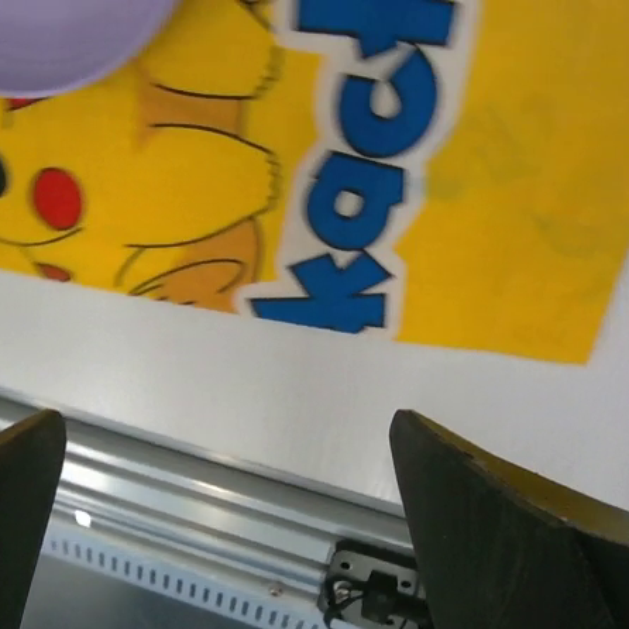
**Question:** What does the blue lettering measure across?
(A) 8 mm
(B) 86 mm
(C) 18 mm
(D) 40 mm
**Answer:** (D)

